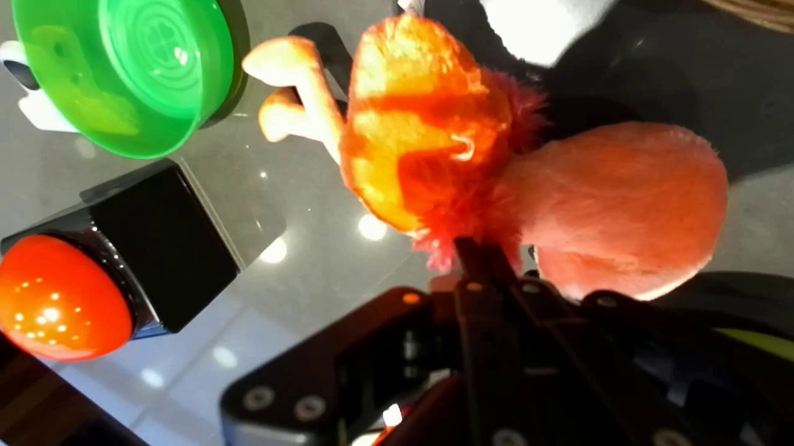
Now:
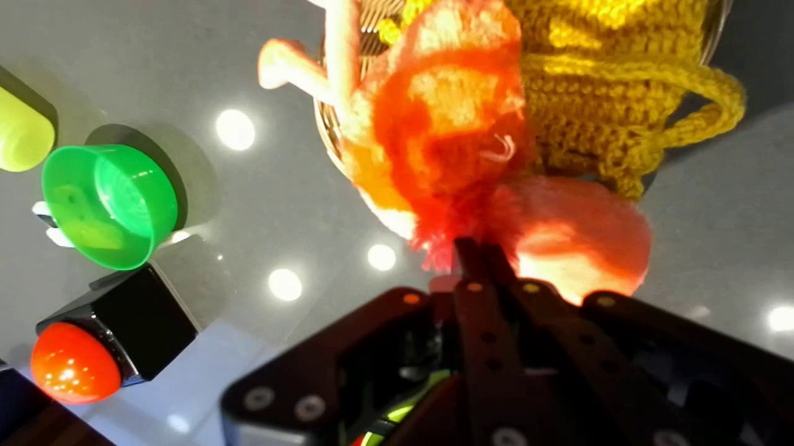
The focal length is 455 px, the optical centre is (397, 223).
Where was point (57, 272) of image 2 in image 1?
[35, 176]
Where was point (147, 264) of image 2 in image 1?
[174, 161]
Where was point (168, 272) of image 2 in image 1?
[203, 177]
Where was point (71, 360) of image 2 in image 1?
[55, 295]
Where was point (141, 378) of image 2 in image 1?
[163, 328]
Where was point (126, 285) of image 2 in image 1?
[142, 188]
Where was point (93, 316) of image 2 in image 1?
[93, 228]
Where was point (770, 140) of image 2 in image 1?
out of view
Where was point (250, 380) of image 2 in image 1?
on the gripper
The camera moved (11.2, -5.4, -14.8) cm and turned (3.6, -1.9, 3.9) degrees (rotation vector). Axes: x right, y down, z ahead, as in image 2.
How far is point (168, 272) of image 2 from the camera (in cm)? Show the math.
In image 1: (203, 177)
Lens distortion: small
Corrected for the turn = (203, 177) rotated by (-3.6, 1.9, -3.9) degrees = (220, 219)
Disparity in y = 219 − 272 = -53 px
Pixels from centre = 219 − 223 = -4 px
Depth = (focal length × move down − pixels from centre × move ahead) ÷ disparity = (455 × (-5.4) − (-4) × (-14.8)) ÷ (-53) = (-2457 − 59.2) ÷ (-53) = -2516.2 ÷ (-53) = 47.5 cm
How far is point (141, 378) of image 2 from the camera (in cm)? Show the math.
In image 1: (163, 328)
Lens distortion: small
Corrected for the turn = (163, 328) rotated by (-3.6, 1.9, -3.9) degrees = (186, 372)
Disparity in x = 186 − 141 = 45 px
Pixels from centre = 186 − 397 = -211 px
Depth = (focal length × move right − pixels from centre × move ahead) ÷ disparity = (455 × 11.2 − (-211) × (-14.8)) ÷ 45 = (5096 − 3122.8) ÷ 45 = 1973.2 ÷ 45 = 43.8 cm
